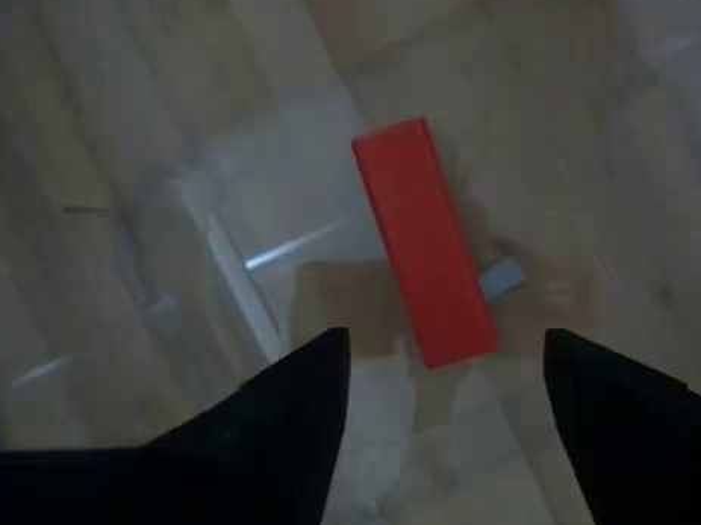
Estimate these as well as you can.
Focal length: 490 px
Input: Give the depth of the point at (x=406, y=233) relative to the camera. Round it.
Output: Roughly 15 cm.
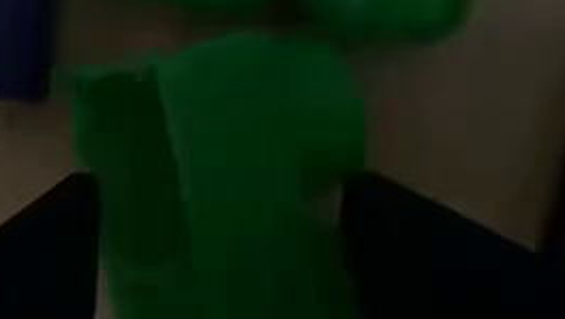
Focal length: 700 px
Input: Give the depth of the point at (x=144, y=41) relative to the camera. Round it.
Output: Roughly 12 cm.
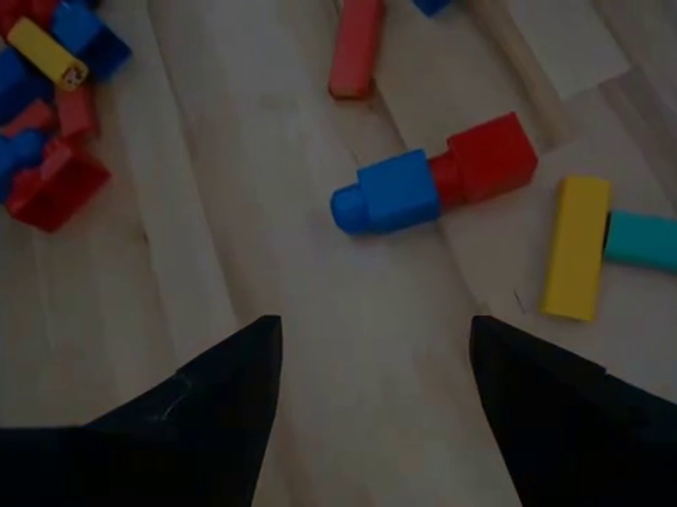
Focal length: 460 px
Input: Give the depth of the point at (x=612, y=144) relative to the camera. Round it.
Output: Roughly 26 cm.
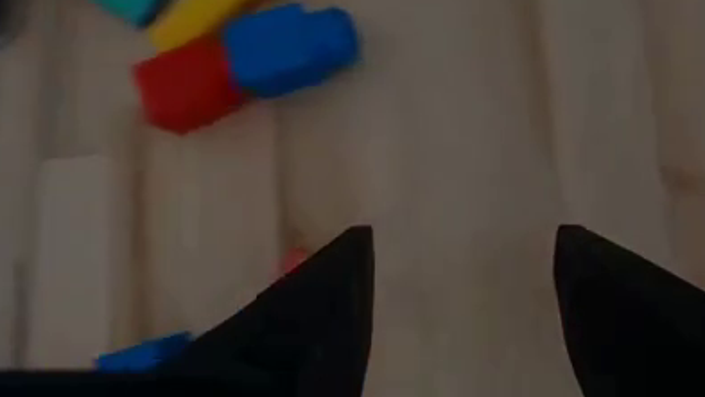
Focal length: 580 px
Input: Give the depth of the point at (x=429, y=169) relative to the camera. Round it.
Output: Roughly 28 cm.
